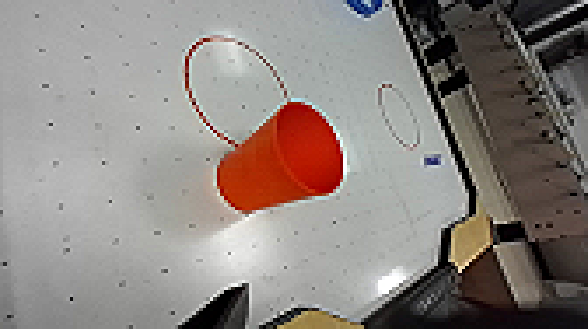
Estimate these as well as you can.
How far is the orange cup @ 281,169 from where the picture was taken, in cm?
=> ~20.3 centimeters
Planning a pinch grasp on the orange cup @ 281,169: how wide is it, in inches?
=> ~2.1 inches
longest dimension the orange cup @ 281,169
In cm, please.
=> ~9.6 centimeters
